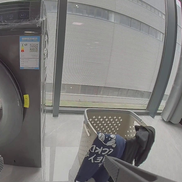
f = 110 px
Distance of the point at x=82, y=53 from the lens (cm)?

about 115.7 cm

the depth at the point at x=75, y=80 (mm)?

about 1230 mm

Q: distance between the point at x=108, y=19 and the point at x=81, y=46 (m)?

about 0.439 m

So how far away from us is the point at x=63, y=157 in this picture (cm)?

about 65.3 cm

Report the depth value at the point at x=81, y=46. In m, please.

about 1.129 m

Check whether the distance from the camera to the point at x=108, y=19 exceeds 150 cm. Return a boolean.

false

